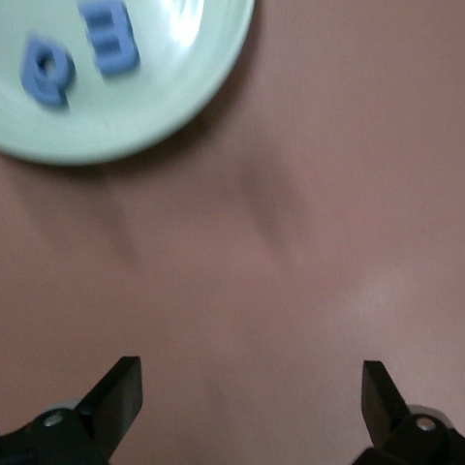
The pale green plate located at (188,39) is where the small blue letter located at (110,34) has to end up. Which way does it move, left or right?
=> right
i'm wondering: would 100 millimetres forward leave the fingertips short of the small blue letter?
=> nope
